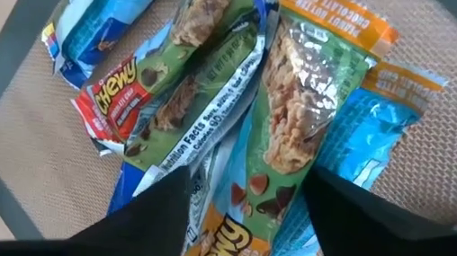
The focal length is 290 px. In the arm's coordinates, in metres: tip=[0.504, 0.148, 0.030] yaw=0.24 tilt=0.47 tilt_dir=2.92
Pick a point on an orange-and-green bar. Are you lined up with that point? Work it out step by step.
Orange-and-green bar: pixel (237, 220)
Spot straight below the gripper: (247, 176)
Error right in the picture ≈ 0.000 m
Error up in the picture ≈ -0.013 m
Picture right, in the arm's axes = (cos(yaw), sin(yaw)) = (cos(0.24), sin(0.24)) = (0.971, 0.238)
Picture up, in the arm's axes = (-sin(yaw), cos(yaw)) = (-0.238, 0.971)
Move = error right * picture right + error up * picture up = 0.000 * (0.971, 0.238) + (-0.013) * (-0.238, 0.971) = (0.003, -0.013) m
Target = tip + move = (0.504, 0.148) + (0.003, -0.013) = (0.507, 0.135) m
Length of the move = sqrt(0.003^2 + (-0.013)^2) = 0.013 m
Lined up (within 0.02 m)? 0.013 < 0.02, so yes
